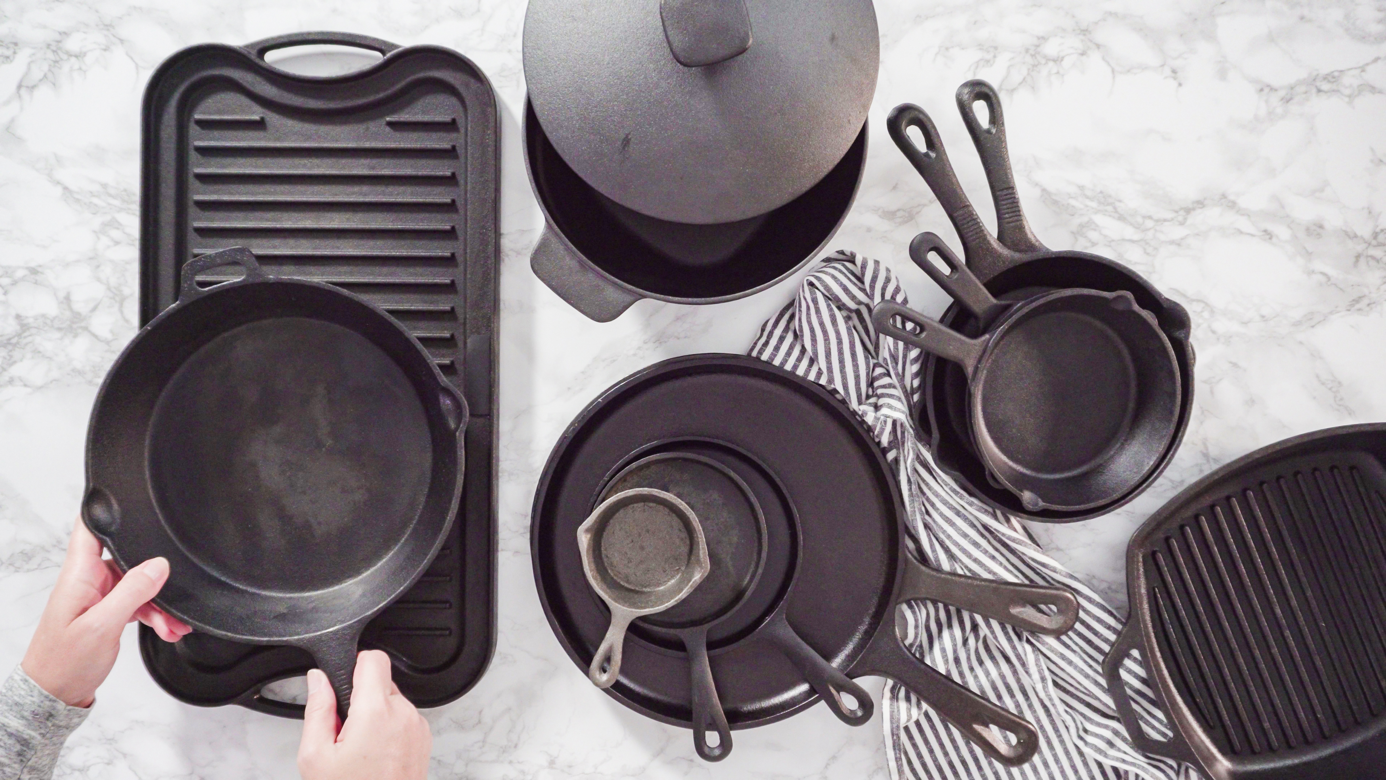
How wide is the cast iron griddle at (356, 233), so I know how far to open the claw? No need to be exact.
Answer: about 0.26 meters
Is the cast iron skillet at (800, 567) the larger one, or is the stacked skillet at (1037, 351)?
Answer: the cast iron skillet
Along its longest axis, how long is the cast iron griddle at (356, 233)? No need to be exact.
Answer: about 0.50 meters
